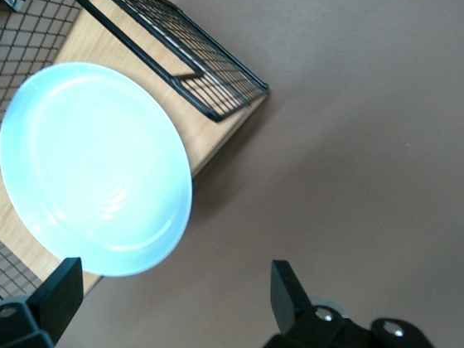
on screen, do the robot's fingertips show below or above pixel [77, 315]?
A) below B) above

B

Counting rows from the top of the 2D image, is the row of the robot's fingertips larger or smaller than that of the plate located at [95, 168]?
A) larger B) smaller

A

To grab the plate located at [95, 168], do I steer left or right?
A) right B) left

B

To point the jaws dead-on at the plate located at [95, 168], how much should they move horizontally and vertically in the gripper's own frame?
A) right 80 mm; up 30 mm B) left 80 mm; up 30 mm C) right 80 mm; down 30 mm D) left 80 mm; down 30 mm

B

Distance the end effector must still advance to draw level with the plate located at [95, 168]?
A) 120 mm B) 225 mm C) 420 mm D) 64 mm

A

